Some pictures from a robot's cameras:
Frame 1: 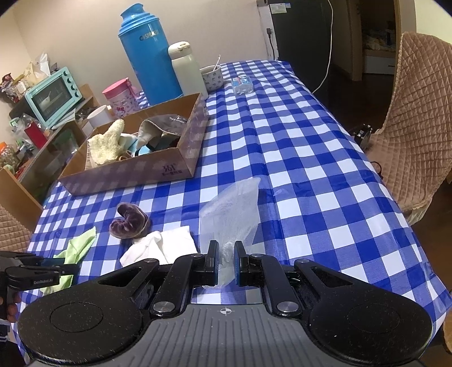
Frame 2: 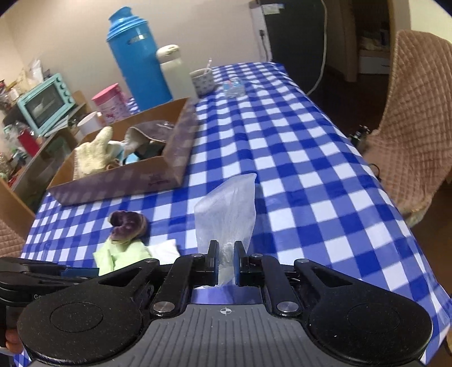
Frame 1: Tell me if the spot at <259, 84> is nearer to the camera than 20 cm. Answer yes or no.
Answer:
no
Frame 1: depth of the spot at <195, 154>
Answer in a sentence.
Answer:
Relative to the camera, the spot at <195, 154> sits at a depth of 36.8 cm.
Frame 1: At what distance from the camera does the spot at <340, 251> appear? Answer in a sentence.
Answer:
From the lens, the spot at <340, 251> is about 21.3 cm away.
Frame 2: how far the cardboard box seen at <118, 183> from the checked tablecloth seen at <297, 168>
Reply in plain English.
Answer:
Straight-line distance, the cardboard box seen at <118, 183> to the checked tablecloth seen at <297, 168>: 29.0 cm.
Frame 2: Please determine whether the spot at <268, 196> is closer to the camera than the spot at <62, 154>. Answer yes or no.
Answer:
yes
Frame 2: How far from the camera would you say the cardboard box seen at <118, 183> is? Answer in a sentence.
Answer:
Seen from the camera, the cardboard box seen at <118, 183> lies at a depth of 33.0 cm.
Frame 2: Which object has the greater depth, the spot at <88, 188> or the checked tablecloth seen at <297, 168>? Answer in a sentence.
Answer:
When the spot at <88, 188> and the checked tablecloth seen at <297, 168> are compared by camera distance, the farther is the spot at <88, 188>.
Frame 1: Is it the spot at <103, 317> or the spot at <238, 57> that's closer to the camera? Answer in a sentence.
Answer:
Looking at the spot at <103, 317> and the spot at <238, 57>, what sits nearer the lens is the spot at <103, 317>.
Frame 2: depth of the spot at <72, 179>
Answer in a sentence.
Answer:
The spot at <72, 179> has a depth from the camera of 44.2 cm.
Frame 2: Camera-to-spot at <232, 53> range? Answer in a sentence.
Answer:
The depth of the spot at <232, 53> is 105.6 cm.
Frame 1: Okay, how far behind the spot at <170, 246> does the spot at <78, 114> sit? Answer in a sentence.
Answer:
Along the optical axis, the spot at <78, 114> is offset behind the spot at <170, 246> by 82.4 cm.
